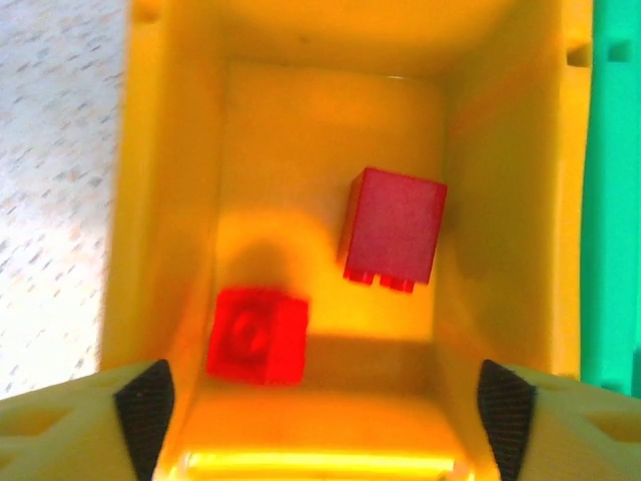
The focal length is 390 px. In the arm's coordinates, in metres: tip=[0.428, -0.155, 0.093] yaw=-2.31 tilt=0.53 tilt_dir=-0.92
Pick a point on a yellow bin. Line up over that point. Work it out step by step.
Yellow bin: pixel (261, 102)
Where the gripper would land: (308, 326)
Gap right in the image ≈ -0.021 m
Gap up in the image ≈ 0.097 m
Image right, in the arm's axes = (cos(yaw), sin(yaw)) = (cos(-2.31), sin(-2.31)) = (-0.674, -0.739)
Image up, in the arm's axes = (-sin(yaw), cos(yaw)) = (0.739, -0.674)
Move = gap right × image right + gap up × image up = -0.021 × (-0.674, -0.739) + 0.097 × (0.739, -0.674) = (0.086, -0.050) m
Target = tip + move = (0.428, -0.155) + (0.086, -0.050) = (0.514, -0.205) m
Length of the move = √(0.086² + (-0.050)²) = 0.099 m
Lined up already (within 0.02 m)? 0.099 ≥ 0.02, so no
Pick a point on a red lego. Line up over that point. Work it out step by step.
Red lego: pixel (256, 341)
Where the gripper would land: (308, 326)
Gap right in the image ≈ -0.019 m
Gap up in the image ≈ 0.003 m
Image right, in the arm's axes = (cos(yaw), sin(yaw)) = (cos(-2.31), sin(-2.31)) = (-0.674, -0.739)
Image up, in the arm's axes = (-sin(yaw), cos(yaw)) = (0.739, -0.674)
Move = gap right × image right + gap up × image up = -0.019 × (-0.674, -0.739) + 0.003 × (0.739, -0.674) = (0.015, 0.012) m
Target = tip + move = (0.428, -0.155) + (0.015, 0.012) = (0.443, -0.143) m
Length of the move = √(0.015² + 0.012²) = 0.019 m
Lined up already (within 0.02 m)? 0.019 < 0.02, so yes
